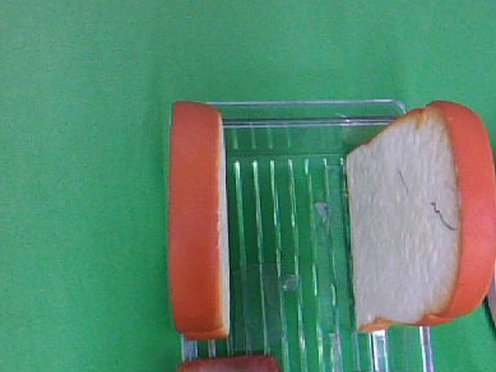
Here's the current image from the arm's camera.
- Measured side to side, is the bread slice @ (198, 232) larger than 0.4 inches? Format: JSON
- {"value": true}
